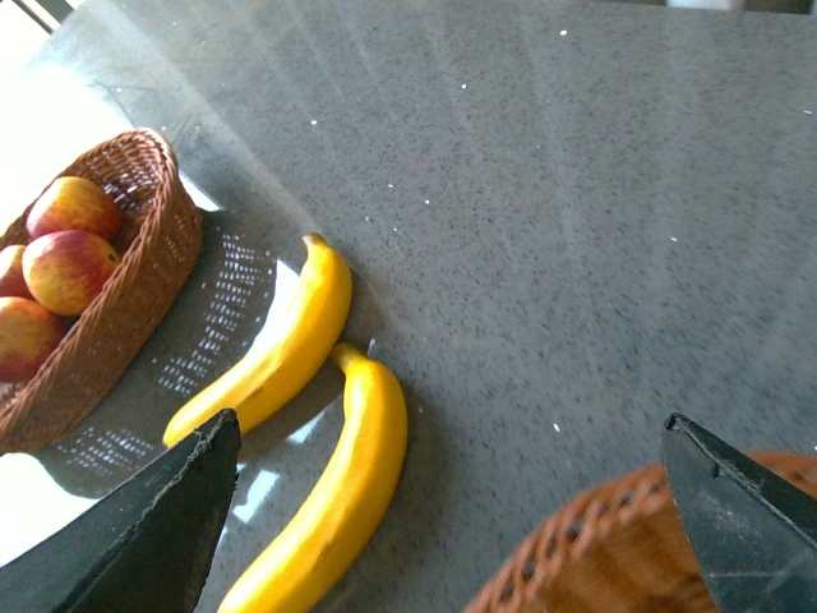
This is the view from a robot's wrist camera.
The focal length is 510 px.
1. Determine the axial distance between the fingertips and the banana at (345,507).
10.5 centimeters
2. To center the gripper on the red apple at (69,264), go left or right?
left
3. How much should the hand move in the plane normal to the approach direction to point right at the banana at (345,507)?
4.2 centimeters to the left, 15.4 centimeters down
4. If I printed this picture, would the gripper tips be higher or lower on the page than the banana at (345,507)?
higher
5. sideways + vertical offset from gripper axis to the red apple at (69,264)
28.8 centimeters to the left, 10.4 centimeters down
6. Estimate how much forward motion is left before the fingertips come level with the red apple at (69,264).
30.1 centimeters
